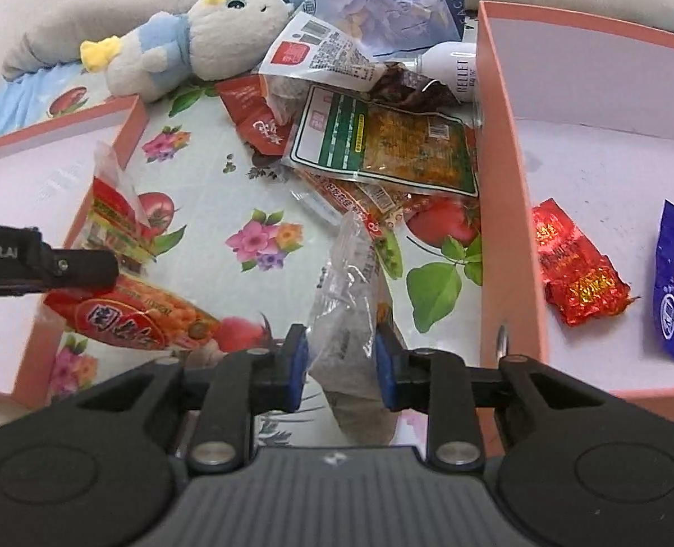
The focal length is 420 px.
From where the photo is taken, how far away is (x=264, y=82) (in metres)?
0.363

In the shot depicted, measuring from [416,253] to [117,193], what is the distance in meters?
0.194

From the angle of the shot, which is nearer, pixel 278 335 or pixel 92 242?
pixel 92 242

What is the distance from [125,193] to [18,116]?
52.9cm

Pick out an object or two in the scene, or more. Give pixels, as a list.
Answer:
- clear snack packet [350, 302]

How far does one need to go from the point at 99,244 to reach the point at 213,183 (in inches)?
6.41

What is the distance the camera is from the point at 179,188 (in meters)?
0.349

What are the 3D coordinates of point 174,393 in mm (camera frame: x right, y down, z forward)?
(-34, 26, 81)

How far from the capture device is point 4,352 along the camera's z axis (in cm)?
26.5

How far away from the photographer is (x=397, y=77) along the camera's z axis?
31.4cm

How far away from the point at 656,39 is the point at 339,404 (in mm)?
378

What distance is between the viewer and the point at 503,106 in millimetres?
186

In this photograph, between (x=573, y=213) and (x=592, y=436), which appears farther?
(x=573, y=213)

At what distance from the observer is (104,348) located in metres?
0.263

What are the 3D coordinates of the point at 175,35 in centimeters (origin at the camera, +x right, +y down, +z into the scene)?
(-18.1, -26.0, 38.3)

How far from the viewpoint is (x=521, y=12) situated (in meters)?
0.262

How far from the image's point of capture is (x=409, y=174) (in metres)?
0.304

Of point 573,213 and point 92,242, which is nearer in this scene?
point 92,242
